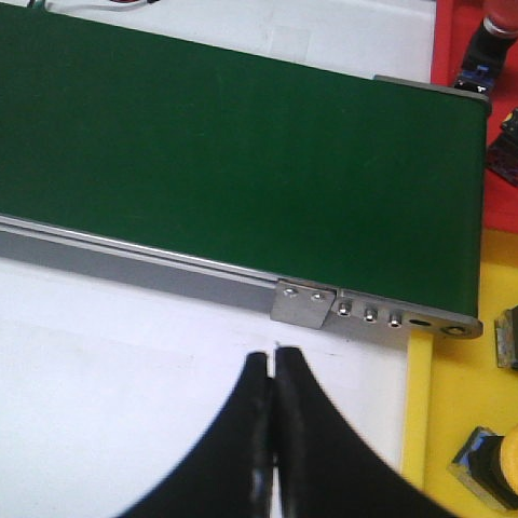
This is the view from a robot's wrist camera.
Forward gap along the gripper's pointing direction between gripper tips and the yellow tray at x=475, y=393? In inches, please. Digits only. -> 7.3
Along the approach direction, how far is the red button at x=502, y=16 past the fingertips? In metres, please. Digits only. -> 0.308
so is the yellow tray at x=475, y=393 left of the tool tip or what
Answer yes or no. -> no
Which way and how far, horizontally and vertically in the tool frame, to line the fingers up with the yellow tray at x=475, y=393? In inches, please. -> 4.9 right, then 5.3 down
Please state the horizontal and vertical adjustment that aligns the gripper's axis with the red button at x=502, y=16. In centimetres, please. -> 15.6 right, then 9.0 up
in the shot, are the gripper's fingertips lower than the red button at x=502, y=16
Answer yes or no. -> yes
